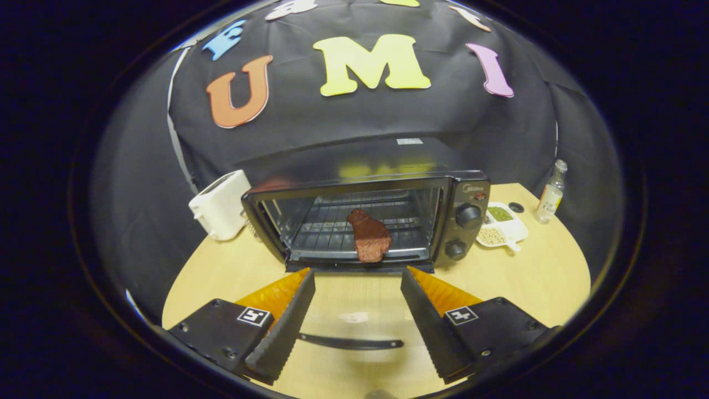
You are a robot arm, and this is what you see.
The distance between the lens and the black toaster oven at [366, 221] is 31.2 cm.
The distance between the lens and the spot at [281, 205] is 29.2 cm.
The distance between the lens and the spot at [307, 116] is 49.1 cm.
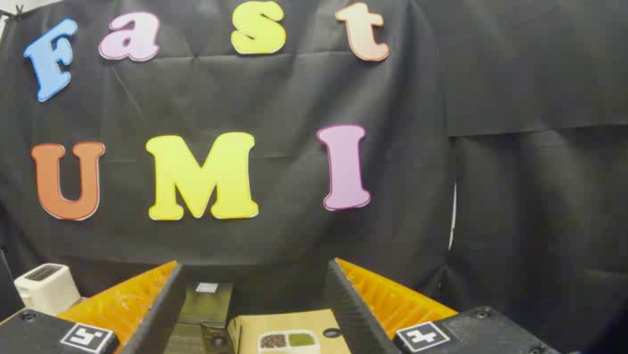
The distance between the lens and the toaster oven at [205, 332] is 46.8 cm.
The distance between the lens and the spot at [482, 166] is 86.4 cm.
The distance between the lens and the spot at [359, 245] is 94.8 cm.
